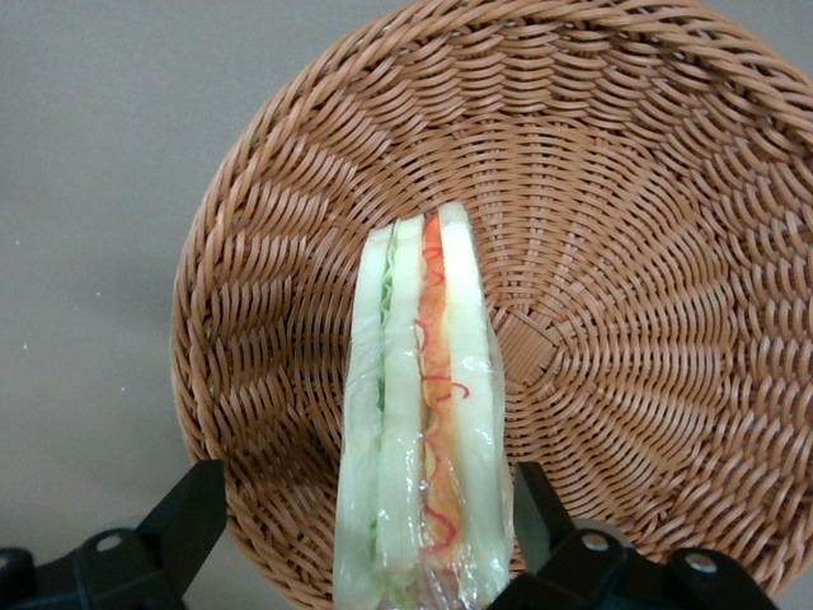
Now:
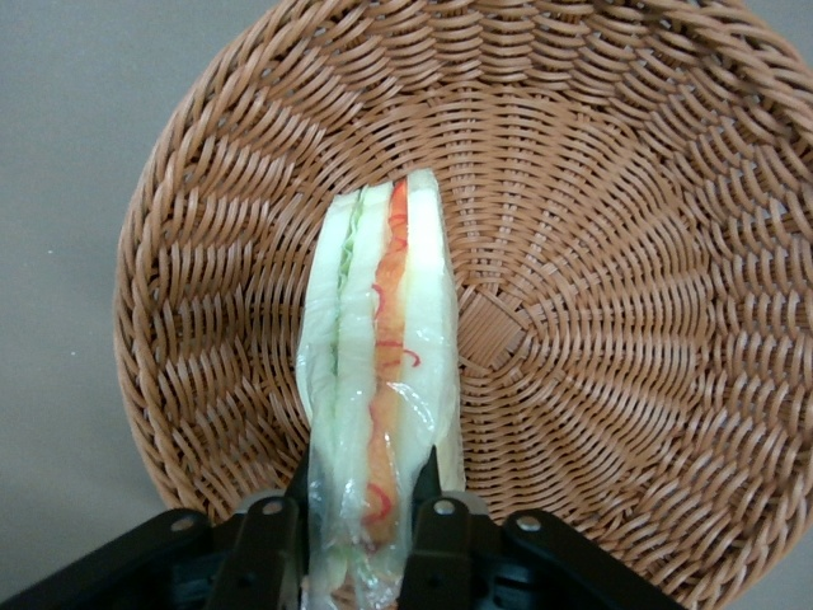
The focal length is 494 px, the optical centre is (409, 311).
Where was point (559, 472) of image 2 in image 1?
[594, 479]
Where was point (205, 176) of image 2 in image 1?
[250, 219]
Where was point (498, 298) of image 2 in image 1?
[529, 317]
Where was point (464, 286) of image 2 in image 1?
[496, 308]
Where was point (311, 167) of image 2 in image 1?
[345, 201]
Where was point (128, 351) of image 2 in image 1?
[185, 387]
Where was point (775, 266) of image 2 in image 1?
[794, 274]
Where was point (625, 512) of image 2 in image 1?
[660, 515]
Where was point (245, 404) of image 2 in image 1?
[291, 430]
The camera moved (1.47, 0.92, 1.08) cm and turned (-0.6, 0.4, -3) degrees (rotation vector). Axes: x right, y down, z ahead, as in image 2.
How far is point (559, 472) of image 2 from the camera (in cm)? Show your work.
Same point in image 1: (594, 479)
Lens distortion: small
Without the rotation = (594, 479) rotated by (0.6, -0.4, 3) degrees = (581, 482)
Parallax in x = 581 - 559 = 22 px
Pixels from centre = 581 - 409 = 172 px
Depth = (focal length · move right - pixels from centre · move ahead) / parallax = (494 · 1.47 - 172 · 1.08) / 22 = (726.18 - 185.76) / 22 = 540.42 / 22 = 24.6 cm
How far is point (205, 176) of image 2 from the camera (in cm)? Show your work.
Same point in image 1: (250, 219)
Lens distortion: small
Without the rotation = (250, 219) rotated by (0.6, -0.4, 3) degrees = (251, 205)
Parallax in x = 251 - 205 = 46 px
Pixels from centre = 251 - 409 = -158 px
Depth = (focal length · move right - pixels from centre · move ahead) / parallax = (494 · 1.47 - (-158) · 1.08) / 46 = (726.18 - (-170.64)) / 46 = 896.82 / 46 = 19.5 cm
